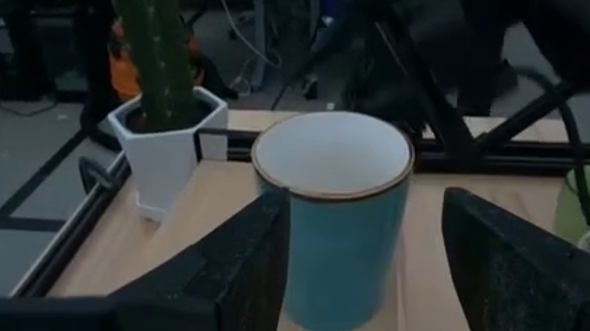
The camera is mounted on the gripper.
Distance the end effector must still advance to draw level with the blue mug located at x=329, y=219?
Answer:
11.4 centimetres
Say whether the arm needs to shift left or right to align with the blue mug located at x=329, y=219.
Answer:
left
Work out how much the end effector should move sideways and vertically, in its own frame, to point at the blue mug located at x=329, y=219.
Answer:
left 1.2 centimetres, down 6.9 centimetres
